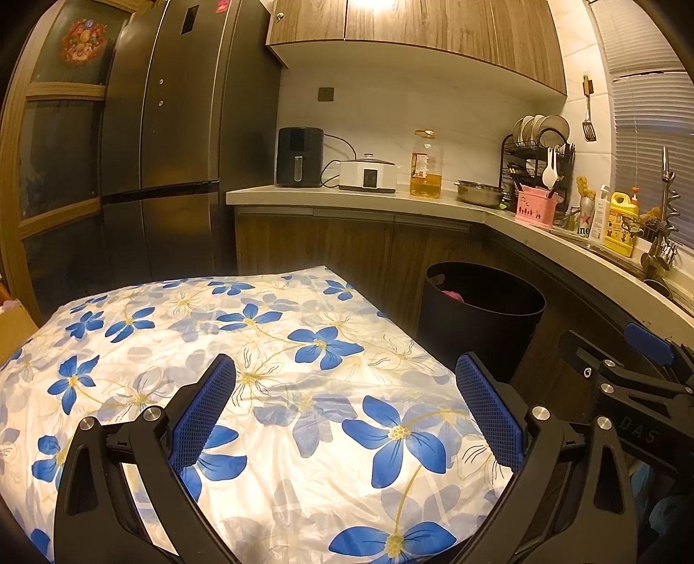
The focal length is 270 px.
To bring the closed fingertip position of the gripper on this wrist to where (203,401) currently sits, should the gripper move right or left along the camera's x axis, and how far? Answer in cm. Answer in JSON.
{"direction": "left", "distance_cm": 4.9}

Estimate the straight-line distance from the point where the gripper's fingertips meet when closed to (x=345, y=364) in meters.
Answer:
0.200

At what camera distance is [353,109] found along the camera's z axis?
1.248 m

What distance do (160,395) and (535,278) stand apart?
802 millimetres

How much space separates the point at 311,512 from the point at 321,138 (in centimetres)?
137.5

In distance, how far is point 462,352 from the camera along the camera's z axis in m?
0.361

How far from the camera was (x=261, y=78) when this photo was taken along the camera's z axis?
952 mm

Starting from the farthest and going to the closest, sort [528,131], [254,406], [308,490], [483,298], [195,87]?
[528,131] → [195,87] → [483,298] → [254,406] → [308,490]

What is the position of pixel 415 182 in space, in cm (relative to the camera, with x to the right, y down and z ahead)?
(33.6, -48.6, 119.4)

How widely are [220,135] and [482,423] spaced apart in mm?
1047

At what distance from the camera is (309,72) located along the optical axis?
1.167 meters

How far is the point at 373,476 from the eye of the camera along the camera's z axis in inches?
7.42

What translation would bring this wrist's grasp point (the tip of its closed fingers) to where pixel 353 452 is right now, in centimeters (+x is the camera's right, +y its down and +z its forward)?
(0.8, 11.9, 8.0)

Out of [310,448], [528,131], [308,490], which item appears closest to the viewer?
[308,490]

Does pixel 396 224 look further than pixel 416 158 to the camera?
No

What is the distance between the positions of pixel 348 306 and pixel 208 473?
369mm

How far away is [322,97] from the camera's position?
122.9cm

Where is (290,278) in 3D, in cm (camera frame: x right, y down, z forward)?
(-12.7, -1.2, 61.4)

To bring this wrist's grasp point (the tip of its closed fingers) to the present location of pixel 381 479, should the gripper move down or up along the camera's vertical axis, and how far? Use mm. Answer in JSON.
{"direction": "down", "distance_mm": 134}

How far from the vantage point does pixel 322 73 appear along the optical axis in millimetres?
1168

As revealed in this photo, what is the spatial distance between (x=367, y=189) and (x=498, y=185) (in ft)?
2.831

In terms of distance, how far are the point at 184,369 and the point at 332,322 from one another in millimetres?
234

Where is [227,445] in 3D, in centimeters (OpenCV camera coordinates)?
(-10.9, 15.0, 19.8)

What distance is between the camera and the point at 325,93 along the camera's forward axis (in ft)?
3.995

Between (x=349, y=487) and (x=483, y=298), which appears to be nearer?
(x=349, y=487)

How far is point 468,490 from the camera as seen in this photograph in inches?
6.74

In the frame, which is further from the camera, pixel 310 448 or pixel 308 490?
pixel 310 448
